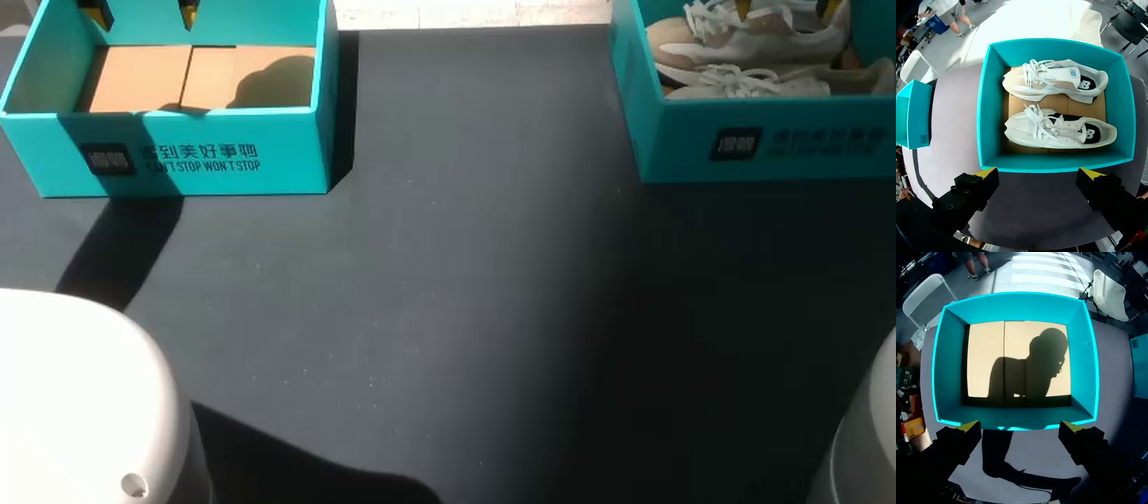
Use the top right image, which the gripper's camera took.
What distance separates the teal shoebox near (989, 105) from the camera?
=> 10.0 inches.
I'm trying to figure out how much farther back pixel (1114, 153) is than pixel (1130, 143). Any idea?
=> 2.2 inches, approximately.
What's the 3D distance pixel (1024, 69) to the teal shoebox near (989, 105)?
=> 4.7 inches
In the actual world, pixel (1114, 153) is how far from pixel (982, 104)?
=> Around 14.7 inches.
